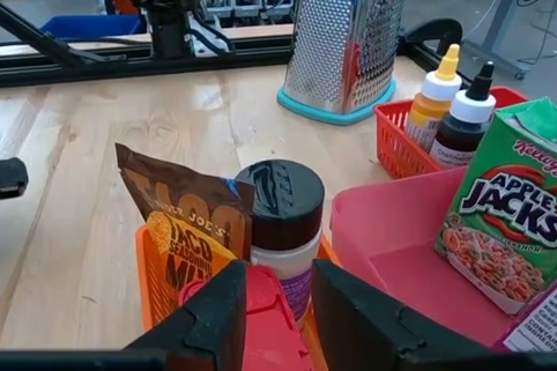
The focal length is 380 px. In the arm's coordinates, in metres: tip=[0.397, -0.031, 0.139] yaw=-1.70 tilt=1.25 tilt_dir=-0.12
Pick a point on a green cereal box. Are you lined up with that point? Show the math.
Green cereal box: pixel (525, 229)
Spot straight below the gripper: (274, 370)
Error right in the picture ≈ 0.155 m
Error up in the picture ≈ 0.091 m
Picture right, in the arm's axes = (cos(yaw), sin(yaw)) = (cos(-1.70), sin(-1.70)) = (-0.129, -0.992)
Picture up, in the arm's axes = (-sin(yaw), cos(yaw)) = (0.992, -0.129)
Move = error right × picture right + error up × picture up = 0.155 × (-0.129, -0.992) + 0.091 × (0.992, -0.129) = (0.070, -0.165) m
New position = tip + move = (0.397, -0.031) + (0.070, -0.165) = (0.467, -0.196) m
Distance to move = √(0.070² + (-0.165)²) = 0.179 m
Lined up (within 0.02 m)? 0.179 ≥ 0.02, so no
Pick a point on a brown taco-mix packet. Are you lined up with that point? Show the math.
Brown taco-mix packet: pixel (194, 206)
Spot straight below the gripper: (274, 370)
Error right in the picture ≈ -0.034 m
Error up in the picture ≈ 0.065 m
Picture right, in the arm's axes = (cos(yaw), sin(yaw)) = (cos(-1.70), sin(-1.70)) = (-0.129, -0.992)
Picture up, in the arm's axes = (-sin(yaw), cos(yaw)) = (0.992, -0.129)
Move = error right × picture right + error up × picture up = -0.034 × (-0.129, -0.992) + 0.065 × (0.992, -0.129) = (0.069, 0.025) m
New position = tip + move = (0.397, -0.031) + (0.069, 0.025) = (0.466, -0.006) m
Distance to move = √(0.069² + 0.025²) = 0.073 m
Lined up (within 0.02 m)? 0.073 ≥ 0.02, so no
